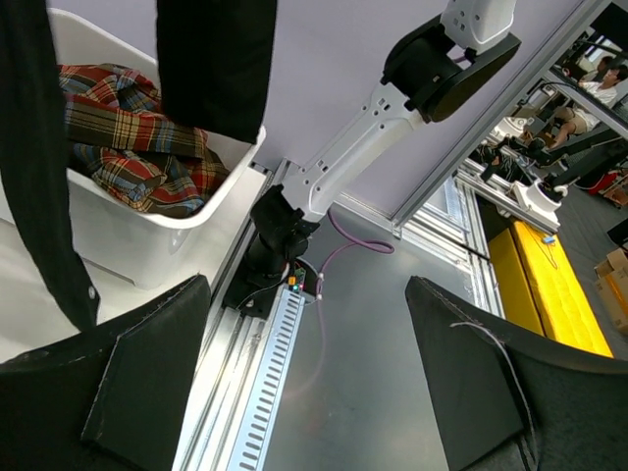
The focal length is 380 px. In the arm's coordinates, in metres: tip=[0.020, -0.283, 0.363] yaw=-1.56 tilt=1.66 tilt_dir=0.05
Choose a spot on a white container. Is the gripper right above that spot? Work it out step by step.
White container: at (140, 245)
Going straight down, the gripper lands: below the picture
Error right in the picture ≈ -0.090 m
Error up in the picture ≈ 0.200 m
Picture right, in the arm's axes = (cos(yaw), sin(yaw)) = (cos(-1.56), sin(-1.56)) = (0.011, -1.000)
Picture up, in the arm's axes = (-sin(yaw), cos(yaw)) = (1.000, 0.011)
Move = error right × picture right + error up × picture up = -0.090 × (0.011, -1.000) + 0.200 × (1.000, 0.011) = (0.199, 0.092) m
Goal = tip + move = (0.020, -0.283) + (0.199, 0.092) = (0.219, -0.191) m
Distance to move = √(0.199² + 0.092²) = 0.219 m
Lined up (within 0.02 m)? 0.219 ≥ 0.02, so no
